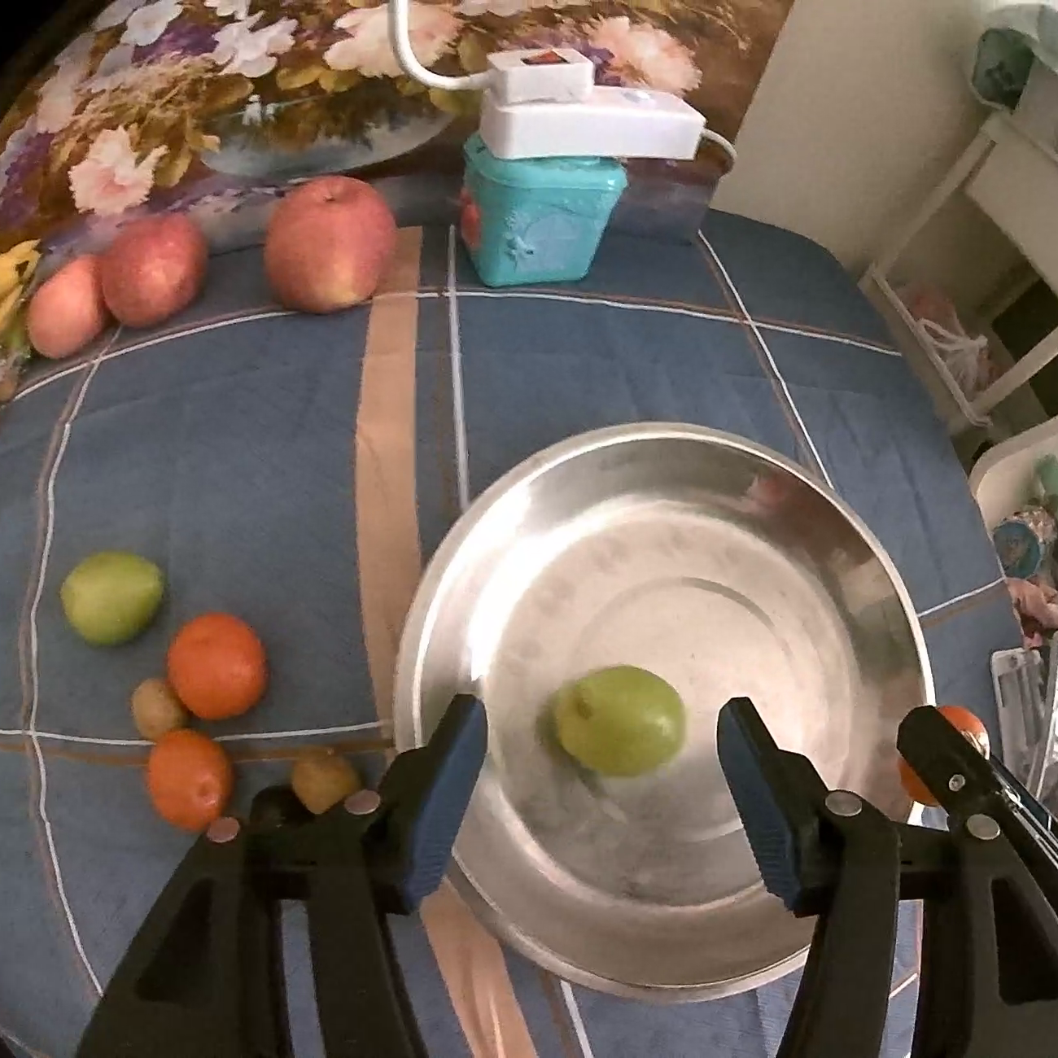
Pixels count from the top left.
Prompt: If a printed copy of the photo were rotated by 180 degrees once, where would the steel bowl near (x=858, y=538) be, right or left?
Response: Left.

Prompt: To make the centring error on the steel bowl near (x=858, y=538) worse, should the camera be rotated right or left?
Response: Left.

